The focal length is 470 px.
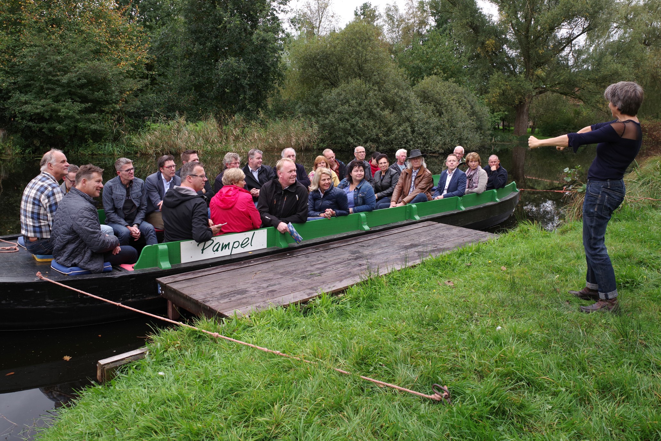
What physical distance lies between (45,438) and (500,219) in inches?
376

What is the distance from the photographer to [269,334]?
3.64 m

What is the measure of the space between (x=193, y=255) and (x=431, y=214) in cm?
459

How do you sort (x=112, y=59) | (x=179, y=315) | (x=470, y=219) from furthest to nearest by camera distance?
(x=112, y=59) > (x=470, y=219) > (x=179, y=315)

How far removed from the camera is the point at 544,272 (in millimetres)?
4711

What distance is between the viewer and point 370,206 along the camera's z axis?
7.43 m

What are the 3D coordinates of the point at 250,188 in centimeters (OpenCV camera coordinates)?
(-128, -52, 755)

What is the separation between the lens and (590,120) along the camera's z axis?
36.2 meters

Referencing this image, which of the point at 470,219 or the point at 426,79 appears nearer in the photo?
the point at 470,219

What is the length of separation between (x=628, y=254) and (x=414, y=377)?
3.58 m

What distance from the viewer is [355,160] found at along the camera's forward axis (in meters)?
7.62

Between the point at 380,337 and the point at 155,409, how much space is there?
1500 millimetres

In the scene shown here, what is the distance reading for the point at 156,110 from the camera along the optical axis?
24000 mm

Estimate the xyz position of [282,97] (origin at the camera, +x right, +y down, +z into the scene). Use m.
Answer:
(-3.08, -7.81, 29.98)

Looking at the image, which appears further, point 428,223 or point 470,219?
point 470,219

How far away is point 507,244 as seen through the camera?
20.2 ft

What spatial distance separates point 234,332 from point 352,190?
14.2ft

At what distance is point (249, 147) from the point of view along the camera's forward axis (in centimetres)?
2136

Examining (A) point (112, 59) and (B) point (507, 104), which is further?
(B) point (507, 104)

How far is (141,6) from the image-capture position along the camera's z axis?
30125mm

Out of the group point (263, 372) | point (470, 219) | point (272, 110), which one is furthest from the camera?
point (272, 110)

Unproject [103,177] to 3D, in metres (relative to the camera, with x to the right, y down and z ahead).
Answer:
(-7.15, -1.35, 14.89)

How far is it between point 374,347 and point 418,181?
5.64 m
